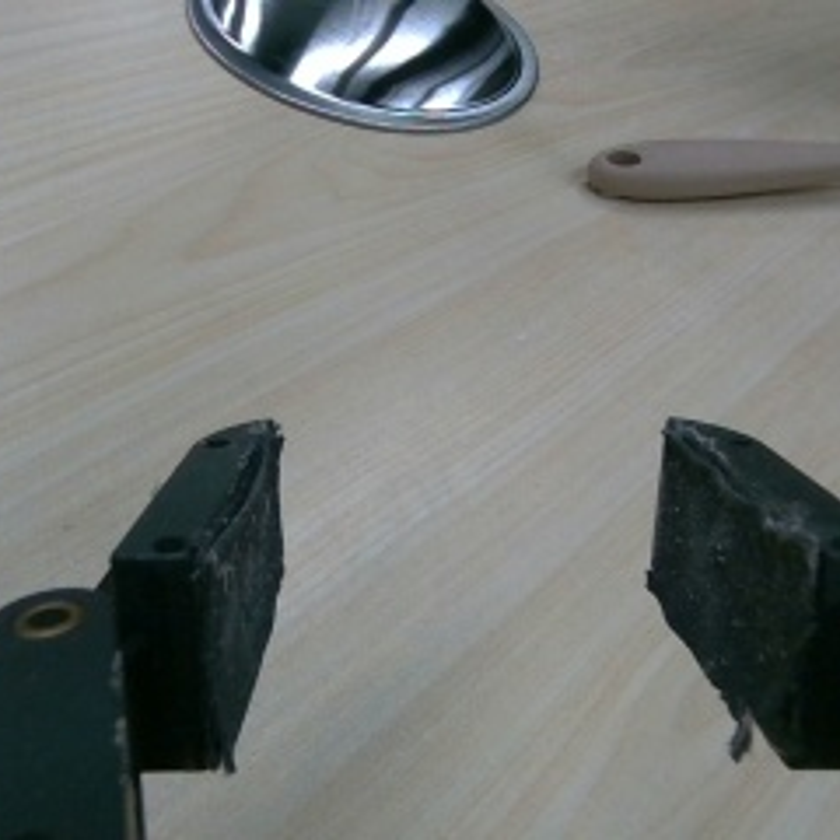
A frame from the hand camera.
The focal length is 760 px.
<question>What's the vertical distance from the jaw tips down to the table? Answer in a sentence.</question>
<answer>I'd estimate 68 millimeters.</answer>
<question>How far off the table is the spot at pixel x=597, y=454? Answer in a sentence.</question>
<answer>It's 0 millimeters up.</answer>
